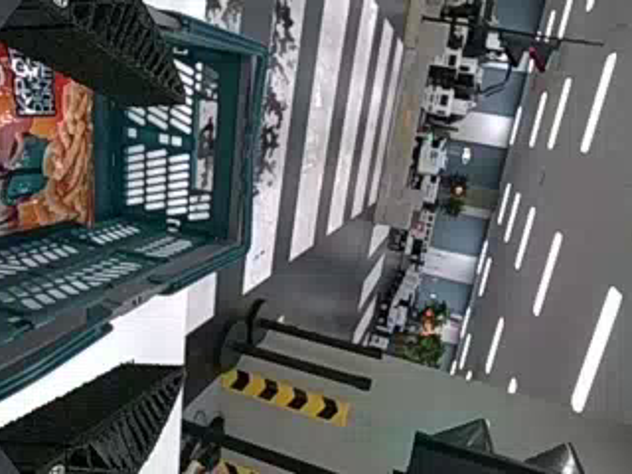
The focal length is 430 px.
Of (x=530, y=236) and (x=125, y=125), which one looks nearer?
(x=125, y=125)

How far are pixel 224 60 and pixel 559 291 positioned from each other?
5.88 metres

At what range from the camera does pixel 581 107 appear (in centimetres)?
614.1

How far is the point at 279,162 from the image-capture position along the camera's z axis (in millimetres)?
2763

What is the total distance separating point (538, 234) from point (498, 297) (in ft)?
8.14

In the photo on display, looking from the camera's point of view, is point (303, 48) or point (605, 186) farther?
point (605, 186)

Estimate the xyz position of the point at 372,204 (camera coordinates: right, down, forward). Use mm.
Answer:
(836, -480, 6270)

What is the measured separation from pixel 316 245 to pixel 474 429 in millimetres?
2428

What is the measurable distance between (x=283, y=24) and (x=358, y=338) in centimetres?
649.0

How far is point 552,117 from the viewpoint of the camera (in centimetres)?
801.5

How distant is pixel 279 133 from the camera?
2.66 m

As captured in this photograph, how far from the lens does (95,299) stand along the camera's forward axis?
0.985ft

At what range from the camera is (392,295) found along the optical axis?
35.018 feet

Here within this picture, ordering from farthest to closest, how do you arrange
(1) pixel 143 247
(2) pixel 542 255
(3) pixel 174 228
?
(2) pixel 542 255 > (3) pixel 174 228 > (1) pixel 143 247

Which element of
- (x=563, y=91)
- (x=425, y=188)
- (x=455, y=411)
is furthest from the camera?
(x=425, y=188)

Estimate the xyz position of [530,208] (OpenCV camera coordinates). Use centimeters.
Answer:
(425.6, -57.0, 819.0)

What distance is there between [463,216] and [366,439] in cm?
1141.1

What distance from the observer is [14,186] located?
0.32 metres

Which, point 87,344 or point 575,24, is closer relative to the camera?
point 87,344

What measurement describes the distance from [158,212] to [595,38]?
25.395ft

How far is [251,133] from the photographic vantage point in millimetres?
413

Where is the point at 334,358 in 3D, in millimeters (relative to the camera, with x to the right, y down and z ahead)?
(143, 899, 3167)

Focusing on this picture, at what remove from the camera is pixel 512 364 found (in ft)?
22.16
